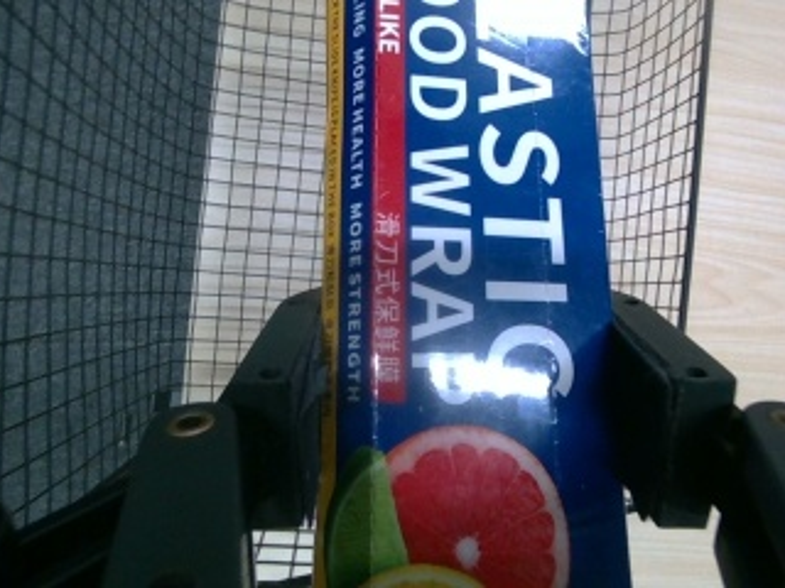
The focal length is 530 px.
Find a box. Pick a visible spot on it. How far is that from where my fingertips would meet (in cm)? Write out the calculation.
Where the fingertips would meet: at (450, 329), depth ~ 11.4 cm
Box: at (472, 501), depth ~ 7.8 cm
Ahead = object depth - fingertip depth = 7.8 - 11.4 = -3.6 cm
Right of the fingertips ~ 0.0 cm
Down from the fingertips ~ 2.3 cm
Straight-line distance = sqrt(ahead**2 + right**2 + down**2) = sqrt((-3.6)**2 + 0.0**2 + 2.3**2) = 4.3 cm
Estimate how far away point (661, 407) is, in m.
0.074
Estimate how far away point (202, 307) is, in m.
0.340
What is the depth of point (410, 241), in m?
0.085
